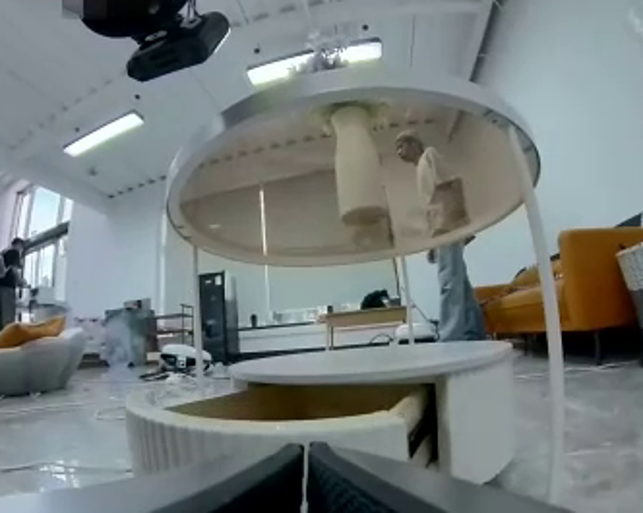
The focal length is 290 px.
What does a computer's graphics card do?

It processes and produces the images shown on the screen.

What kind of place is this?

A large, bright indoor room

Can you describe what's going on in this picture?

This is a low view of a bright indoor room with a round glass-topped table and a white fluted cabinet whose drawer is pulled open. A person in a light top and jeans stands behind the table, and there are sofas on both sides of the room. Another person is at the far left near the windows.

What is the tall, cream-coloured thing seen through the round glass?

A vase

Report the depth value at the point seen at x=581, y=285.

about 2.9 feet

